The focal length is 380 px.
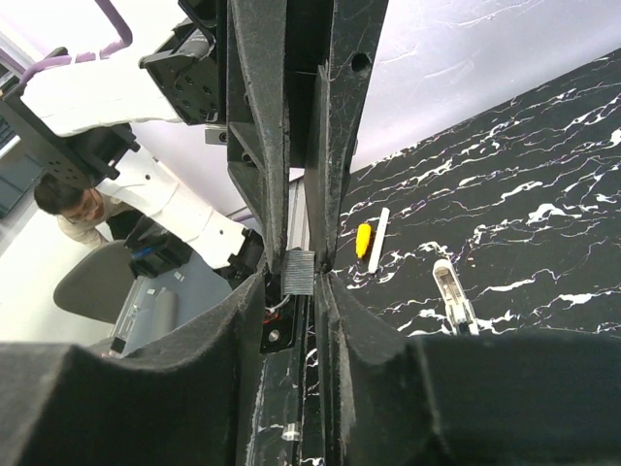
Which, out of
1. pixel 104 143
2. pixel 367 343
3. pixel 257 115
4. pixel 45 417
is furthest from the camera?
pixel 104 143

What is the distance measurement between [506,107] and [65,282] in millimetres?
1367

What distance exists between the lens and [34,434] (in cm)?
3.4

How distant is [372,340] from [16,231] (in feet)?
7.602

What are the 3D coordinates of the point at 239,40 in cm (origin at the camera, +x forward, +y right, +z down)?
(14.0, -2.7, -7.2)

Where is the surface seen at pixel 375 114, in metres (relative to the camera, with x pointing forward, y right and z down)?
(0.727, 0.122, -0.233)

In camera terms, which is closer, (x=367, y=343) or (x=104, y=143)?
(x=367, y=343)

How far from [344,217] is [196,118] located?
42.7 centimetres

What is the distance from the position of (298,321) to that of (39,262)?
6.009 feet

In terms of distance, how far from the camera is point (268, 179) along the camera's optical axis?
142 millimetres

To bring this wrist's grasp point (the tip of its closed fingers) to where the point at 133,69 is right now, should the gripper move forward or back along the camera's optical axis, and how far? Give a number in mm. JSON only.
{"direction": "forward", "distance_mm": 158}

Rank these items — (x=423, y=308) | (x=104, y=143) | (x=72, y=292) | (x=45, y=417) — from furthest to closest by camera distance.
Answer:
(x=72, y=292) > (x=423, y=308) > (x=104, y=143) > (x=45, y=417)

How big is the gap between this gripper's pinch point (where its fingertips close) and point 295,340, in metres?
0.459

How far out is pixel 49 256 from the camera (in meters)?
1.900

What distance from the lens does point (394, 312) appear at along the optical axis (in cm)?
51.4

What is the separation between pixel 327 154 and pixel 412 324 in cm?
39.2

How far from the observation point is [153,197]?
48.2 centimetres

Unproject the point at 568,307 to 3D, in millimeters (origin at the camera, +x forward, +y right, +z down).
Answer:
(398, 271, 74)

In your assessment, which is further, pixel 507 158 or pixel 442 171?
pixel 442 171

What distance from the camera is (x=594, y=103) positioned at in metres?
0.536

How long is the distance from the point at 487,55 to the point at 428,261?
37.3cm

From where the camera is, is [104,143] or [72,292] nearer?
[104,143]

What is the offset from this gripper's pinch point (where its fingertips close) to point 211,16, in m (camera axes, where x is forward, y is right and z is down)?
(0.087, -0.055, -0.154)

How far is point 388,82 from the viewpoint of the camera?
0.677m

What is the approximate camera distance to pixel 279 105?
0.468ft

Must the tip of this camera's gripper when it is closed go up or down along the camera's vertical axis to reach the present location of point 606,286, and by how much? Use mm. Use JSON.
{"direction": "down", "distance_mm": 35}

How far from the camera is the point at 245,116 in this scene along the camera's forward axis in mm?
177
